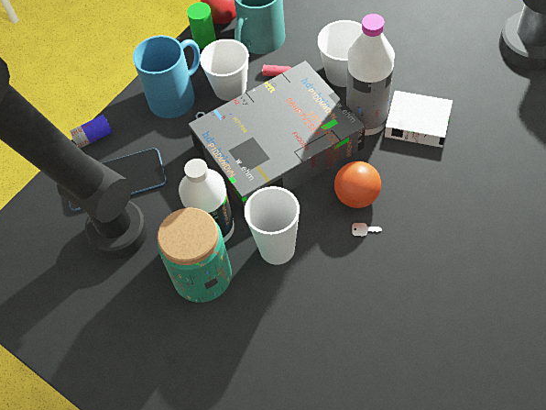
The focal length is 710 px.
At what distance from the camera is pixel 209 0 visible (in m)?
1.251

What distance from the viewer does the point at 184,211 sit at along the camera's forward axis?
947 millimetres

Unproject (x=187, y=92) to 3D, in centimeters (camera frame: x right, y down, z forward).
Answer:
(-14.1, -18.5, 117.4)

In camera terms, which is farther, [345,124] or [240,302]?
[345,124]

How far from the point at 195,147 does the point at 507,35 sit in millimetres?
551

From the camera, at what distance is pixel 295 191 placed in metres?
1.107

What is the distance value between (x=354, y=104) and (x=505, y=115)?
0.255 m

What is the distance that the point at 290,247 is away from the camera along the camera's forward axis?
100.9 centimetres

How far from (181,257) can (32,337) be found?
10.86 inches

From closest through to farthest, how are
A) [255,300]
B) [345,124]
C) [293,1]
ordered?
[255,300] < [345,124] < [293,1]

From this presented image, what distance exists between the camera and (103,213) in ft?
3.140

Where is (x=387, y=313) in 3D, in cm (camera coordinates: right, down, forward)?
(16.0, 15.1, 99.4)

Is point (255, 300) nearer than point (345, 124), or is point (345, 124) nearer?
point (255, 300)

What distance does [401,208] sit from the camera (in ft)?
3.537

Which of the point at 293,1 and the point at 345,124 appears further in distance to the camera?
the point at 293,1

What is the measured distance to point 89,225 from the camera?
3.483 feet

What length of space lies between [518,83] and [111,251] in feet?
2.339

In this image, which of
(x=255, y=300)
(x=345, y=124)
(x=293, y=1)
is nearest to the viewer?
(x=255, y=300)

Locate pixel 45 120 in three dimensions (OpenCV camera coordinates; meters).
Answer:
(-0.257, -0.095, 0.805)

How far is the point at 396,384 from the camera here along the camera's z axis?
0.942 m

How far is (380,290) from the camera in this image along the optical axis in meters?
1.013

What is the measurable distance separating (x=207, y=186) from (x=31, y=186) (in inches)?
13.96

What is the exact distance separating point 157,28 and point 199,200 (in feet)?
5.791
